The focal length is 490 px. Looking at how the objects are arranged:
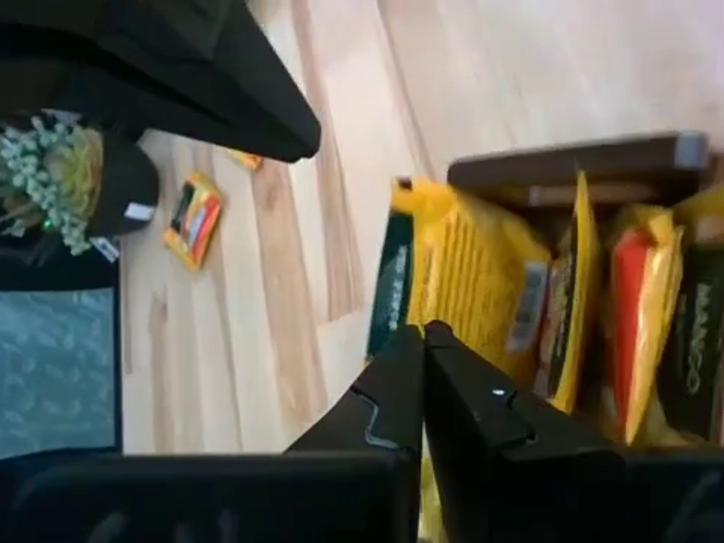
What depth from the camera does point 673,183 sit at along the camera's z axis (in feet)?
0.366

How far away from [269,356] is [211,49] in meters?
0.236

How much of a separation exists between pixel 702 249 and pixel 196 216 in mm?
353

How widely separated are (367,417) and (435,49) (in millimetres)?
228

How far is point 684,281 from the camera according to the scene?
0.338 feet

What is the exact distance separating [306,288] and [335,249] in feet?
0.103

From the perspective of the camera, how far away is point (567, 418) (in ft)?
0.213

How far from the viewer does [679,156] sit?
106 mm

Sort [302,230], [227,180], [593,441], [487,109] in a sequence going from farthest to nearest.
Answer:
[227,180] → [302,230] → [487,109] → [593,441]

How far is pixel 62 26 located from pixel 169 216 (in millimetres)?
374

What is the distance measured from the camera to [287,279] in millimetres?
309

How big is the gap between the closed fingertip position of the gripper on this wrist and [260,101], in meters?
0.067

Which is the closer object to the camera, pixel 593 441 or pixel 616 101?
pixel 593 441

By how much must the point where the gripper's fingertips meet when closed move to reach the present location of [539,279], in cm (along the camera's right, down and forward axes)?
(3.8, -1.5, 3.6)

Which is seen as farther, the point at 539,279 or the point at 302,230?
the point at 302,230

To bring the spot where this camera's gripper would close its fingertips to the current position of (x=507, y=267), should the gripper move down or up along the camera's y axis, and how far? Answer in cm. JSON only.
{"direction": "up", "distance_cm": 1.9}

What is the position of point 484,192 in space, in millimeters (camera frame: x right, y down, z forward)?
(37, -24, 144)

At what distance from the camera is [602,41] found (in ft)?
0.612

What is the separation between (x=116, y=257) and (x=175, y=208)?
135 millimetres

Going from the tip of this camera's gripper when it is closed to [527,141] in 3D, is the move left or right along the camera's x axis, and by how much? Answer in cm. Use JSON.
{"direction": "right", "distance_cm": 5.5}

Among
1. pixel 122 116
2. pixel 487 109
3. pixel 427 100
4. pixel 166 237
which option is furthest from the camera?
pixel 166 237

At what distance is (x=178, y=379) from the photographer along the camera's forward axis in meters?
0.388

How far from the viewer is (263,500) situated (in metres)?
0.034

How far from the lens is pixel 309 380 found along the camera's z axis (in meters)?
0.281

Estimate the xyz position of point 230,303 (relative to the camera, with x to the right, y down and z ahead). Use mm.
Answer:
(-93, 23, 352)

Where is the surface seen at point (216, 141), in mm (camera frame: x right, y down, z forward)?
(-34, -31, 118)

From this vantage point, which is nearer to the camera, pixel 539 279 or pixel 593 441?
pixel 593 441
